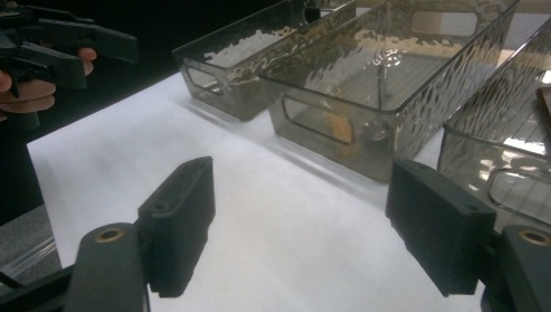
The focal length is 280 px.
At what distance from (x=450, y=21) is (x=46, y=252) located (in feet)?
4.992

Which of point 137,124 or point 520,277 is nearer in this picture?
point 520,277

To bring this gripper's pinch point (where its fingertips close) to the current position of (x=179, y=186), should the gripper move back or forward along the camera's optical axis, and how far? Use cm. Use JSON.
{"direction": "back", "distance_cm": 3.6}

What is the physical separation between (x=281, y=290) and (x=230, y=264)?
1.82 inches

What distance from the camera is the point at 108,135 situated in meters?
0.419

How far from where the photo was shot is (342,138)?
0.823 feet

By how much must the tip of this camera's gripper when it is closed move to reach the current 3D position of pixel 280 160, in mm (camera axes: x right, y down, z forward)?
(-4, -2, 188)

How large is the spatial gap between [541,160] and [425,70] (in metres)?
0.269

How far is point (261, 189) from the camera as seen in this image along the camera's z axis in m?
0.274

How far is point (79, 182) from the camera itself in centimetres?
34.4

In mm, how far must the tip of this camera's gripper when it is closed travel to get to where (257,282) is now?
126

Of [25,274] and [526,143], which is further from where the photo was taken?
[25,274]

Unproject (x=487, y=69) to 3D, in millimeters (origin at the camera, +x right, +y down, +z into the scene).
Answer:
(245, -100, 323)

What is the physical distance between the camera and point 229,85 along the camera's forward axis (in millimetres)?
341

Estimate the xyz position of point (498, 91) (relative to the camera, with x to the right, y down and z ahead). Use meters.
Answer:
(0.183, -0.053, 0.230)

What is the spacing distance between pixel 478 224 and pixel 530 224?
0.486 feet

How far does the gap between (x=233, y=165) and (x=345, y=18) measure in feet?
0.955

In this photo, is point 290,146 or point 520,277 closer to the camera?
point 520,277

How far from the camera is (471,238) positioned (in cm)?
6.5

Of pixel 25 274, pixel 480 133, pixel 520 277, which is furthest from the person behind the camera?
pixel 25 274

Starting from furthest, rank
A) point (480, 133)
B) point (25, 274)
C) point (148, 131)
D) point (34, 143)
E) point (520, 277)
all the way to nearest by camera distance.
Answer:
point (25, 274), point (34, 143), point (148, 131), point (480, 133), point (520, 277)

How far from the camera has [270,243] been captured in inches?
8.90

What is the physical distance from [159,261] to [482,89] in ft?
0.763

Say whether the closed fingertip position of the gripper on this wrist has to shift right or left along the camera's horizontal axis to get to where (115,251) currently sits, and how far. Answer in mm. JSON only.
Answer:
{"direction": "left", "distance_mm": 41}

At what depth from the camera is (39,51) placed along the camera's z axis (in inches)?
7.98

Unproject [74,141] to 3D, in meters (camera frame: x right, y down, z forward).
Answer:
(-0.307, -0.023, 0.429)

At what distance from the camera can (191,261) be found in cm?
7.4
